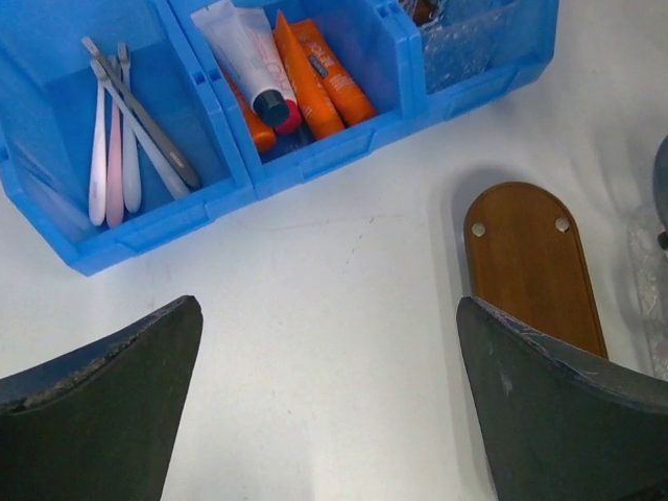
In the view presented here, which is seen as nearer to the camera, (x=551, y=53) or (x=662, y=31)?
(x=551, y=53)

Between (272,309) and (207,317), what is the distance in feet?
0.18

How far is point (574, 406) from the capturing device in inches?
3.06

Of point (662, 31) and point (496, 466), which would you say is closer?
point (496, 466)

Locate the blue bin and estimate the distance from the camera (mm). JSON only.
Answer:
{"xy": [163, 224], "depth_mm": 353}

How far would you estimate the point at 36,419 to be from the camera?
2.64 inches

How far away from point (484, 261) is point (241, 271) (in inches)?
8.28

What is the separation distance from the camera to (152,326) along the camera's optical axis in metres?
0.11

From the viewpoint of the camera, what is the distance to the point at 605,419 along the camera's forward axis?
6.9 centimetres

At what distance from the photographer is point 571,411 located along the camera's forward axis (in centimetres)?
7.9

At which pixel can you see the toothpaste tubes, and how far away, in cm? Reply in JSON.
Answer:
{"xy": [305, 73], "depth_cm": 42.5}

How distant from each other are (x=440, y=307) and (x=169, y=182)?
267 millimetres

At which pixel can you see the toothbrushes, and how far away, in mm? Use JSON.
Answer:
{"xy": [132, 181], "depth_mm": 407}

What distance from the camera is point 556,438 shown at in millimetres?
84

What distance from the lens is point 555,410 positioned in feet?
0.28

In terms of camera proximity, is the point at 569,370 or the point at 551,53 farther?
the point at 551,53

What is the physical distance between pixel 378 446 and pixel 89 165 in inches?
14.18

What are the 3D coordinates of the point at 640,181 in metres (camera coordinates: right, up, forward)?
(0.305, 0.069, 0.444)

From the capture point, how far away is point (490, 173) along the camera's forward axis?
440 millimetres

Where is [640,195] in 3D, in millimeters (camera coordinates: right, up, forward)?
(301, 54, 438)
